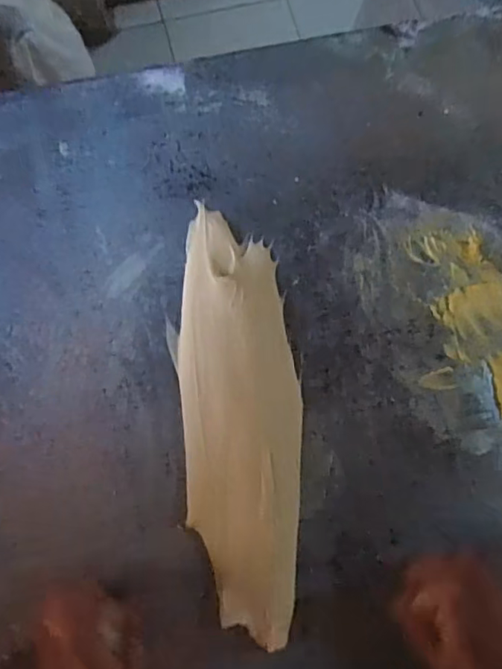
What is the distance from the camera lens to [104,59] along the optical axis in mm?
1615

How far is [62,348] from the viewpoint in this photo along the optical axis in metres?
0.472

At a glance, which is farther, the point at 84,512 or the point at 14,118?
the point at 14,118

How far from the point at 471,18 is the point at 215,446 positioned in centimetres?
53.3

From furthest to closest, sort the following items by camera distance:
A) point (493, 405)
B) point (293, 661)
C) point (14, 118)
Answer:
1. point (14, 118)
2. point (493, 405)
3. point (293, 661)

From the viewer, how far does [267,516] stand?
0.428 metres

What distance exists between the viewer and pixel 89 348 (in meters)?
0.471

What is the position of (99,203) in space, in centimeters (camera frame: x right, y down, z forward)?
(-14.4, -12.5, 51.0)

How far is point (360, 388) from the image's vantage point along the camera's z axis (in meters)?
0.468

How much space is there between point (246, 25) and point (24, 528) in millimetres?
1786

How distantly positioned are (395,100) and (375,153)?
0.067m

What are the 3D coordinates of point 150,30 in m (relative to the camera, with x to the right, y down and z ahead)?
(-0.322, -0.969, 1.708)

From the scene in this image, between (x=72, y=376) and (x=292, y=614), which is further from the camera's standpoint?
(x=72, y=376)

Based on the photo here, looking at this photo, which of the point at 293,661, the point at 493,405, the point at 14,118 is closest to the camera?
the point at 293,661

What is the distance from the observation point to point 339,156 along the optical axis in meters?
0.526

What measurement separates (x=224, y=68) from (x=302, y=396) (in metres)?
0.350

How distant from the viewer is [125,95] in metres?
0.549

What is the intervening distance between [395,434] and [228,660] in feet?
0.728

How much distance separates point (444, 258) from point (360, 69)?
0.223 m

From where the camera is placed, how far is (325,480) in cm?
45.1

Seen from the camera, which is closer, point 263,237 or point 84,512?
point 84,512

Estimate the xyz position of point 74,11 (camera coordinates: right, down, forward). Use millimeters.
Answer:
(-500, -913, 1513)

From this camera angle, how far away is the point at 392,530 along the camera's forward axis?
43.5cm
